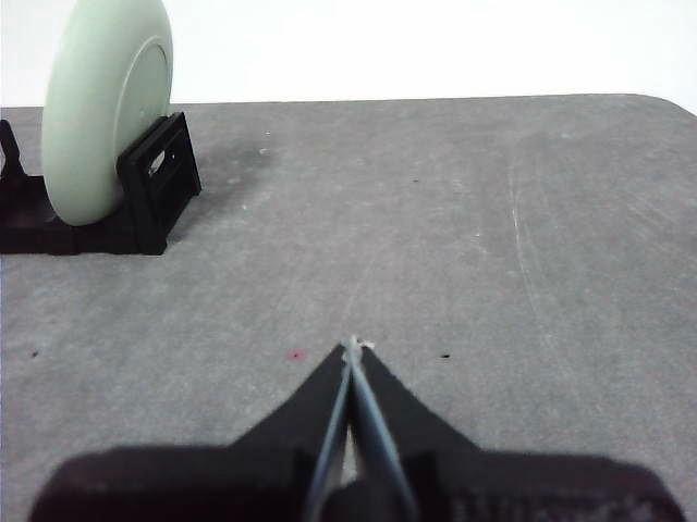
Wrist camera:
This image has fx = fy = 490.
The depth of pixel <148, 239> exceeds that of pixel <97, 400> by 12 centimeters.
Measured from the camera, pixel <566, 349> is 29 centimeters away.
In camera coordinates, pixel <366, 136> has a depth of 60 centimeters.
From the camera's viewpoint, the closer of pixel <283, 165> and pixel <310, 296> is pixel <310, 296>.
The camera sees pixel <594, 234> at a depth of 40 centimeters.
